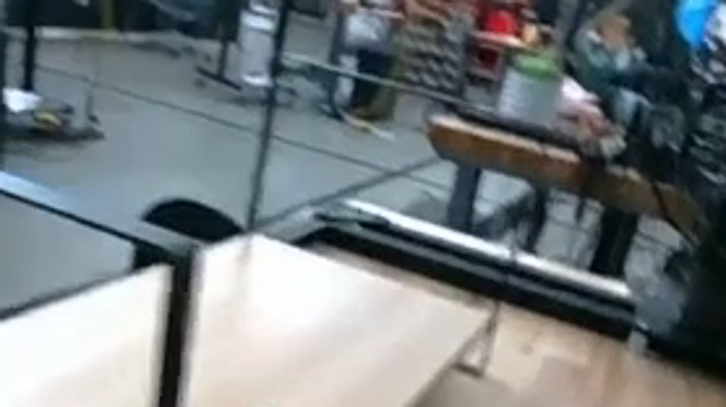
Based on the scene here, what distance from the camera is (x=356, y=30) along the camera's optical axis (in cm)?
547.9

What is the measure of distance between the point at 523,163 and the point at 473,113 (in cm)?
25.2

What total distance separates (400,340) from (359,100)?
216.49 inches

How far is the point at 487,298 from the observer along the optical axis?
0.77 meters

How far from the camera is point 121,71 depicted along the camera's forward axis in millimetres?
5768

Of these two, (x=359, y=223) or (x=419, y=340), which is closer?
(x=419, y=340)

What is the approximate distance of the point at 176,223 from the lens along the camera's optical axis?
2.293ft

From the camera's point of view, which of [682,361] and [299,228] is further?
[299,228]

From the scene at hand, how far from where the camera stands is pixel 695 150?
68.9 cm

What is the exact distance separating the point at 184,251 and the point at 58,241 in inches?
126.60

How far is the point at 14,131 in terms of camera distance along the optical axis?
4346mm

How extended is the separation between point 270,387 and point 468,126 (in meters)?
1.54

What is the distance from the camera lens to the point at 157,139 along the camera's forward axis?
16.671 feet

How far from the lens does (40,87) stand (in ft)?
16.75

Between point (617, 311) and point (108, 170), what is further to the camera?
point (108, 170)

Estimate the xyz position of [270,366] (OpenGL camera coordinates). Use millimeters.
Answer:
(-49, -88, -453)

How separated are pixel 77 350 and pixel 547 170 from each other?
1464 millimetres

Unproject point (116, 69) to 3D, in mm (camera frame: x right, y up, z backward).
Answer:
(-1591, 854, -5752)

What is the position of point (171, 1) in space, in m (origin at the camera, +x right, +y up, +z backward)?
(-1.171, 1.229, -5.492)

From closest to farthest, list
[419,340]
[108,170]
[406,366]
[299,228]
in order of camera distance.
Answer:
[406,366] → [419,340] → [299,228] → [108,170]

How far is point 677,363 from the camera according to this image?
2.314 feet

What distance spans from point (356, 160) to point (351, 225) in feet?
14.68

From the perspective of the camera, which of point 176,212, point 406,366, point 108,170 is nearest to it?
point 406,366
